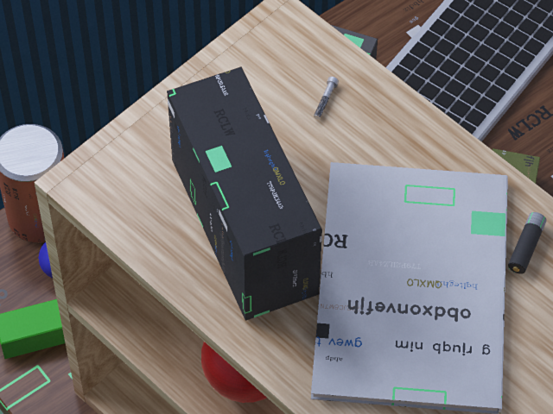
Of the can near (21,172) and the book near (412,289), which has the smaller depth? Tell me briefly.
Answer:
The book sits closer.
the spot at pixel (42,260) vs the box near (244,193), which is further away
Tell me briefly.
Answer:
The spot at pixel (42,260) is the farther one.
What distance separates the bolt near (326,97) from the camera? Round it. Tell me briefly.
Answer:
About 1.5m from the camera.
